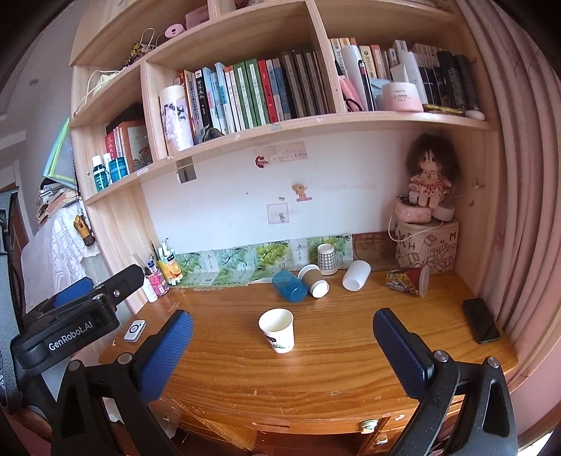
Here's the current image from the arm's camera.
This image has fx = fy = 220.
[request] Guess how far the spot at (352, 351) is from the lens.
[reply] Looks like 16.2 inches.
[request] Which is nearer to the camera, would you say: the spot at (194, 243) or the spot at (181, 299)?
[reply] I'd say the spot at (181, 299).
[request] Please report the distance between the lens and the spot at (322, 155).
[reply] I'd say 24.2 inches.
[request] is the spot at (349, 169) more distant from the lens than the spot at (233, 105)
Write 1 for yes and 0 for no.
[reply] 1
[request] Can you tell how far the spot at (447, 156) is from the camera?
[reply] Close to 17.7 inches.
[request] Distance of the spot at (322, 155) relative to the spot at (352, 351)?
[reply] About 21.4 inches.
